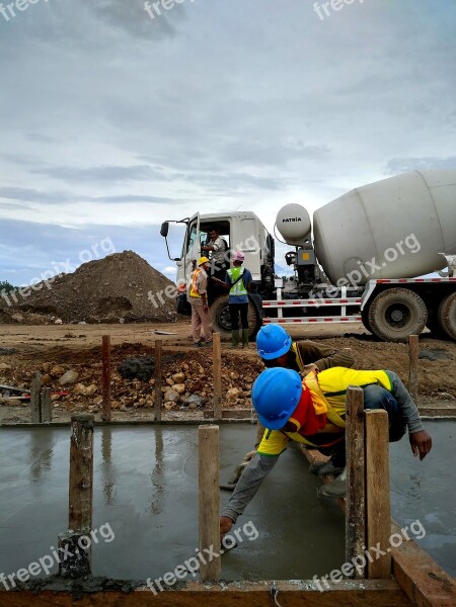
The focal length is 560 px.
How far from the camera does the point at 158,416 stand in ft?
18.1

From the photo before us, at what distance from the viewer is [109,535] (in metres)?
3.05

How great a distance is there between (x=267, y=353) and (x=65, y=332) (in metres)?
13.8

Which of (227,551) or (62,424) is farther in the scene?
(62,424)

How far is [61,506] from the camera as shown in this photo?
347 centimetres

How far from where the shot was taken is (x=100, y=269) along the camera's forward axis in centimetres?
2502

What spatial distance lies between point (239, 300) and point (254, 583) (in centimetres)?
728

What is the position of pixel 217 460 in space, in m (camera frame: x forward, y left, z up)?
(2.33, 0.04, -0.66)

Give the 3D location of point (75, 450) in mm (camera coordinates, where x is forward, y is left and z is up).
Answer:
(2506, 682, -659)

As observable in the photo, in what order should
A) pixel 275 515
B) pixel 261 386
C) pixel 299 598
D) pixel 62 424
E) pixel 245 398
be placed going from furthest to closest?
pixel 245 398 → pixel 62 424 → pixel 275 515 → pixel 261 386 → pixel 299 598

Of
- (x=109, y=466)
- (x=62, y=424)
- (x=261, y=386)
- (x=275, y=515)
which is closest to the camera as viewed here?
(x=261, y=386)

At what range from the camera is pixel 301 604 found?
7.61ft

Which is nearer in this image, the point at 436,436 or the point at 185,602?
the point at 185,602

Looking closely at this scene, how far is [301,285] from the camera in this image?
1082cm

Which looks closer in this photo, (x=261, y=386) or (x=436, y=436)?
(x=261, y=386)

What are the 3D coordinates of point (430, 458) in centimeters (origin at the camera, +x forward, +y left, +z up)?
(424, -153, -118)

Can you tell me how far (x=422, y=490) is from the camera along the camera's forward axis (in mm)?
3641

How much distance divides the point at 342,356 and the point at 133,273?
70.6 feet

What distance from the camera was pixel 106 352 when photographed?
19.3 feet

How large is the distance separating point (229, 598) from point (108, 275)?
2279cm

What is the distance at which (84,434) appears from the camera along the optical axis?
8.27 ft

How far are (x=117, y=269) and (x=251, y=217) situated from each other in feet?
50.4

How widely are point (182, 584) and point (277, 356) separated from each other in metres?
1.58
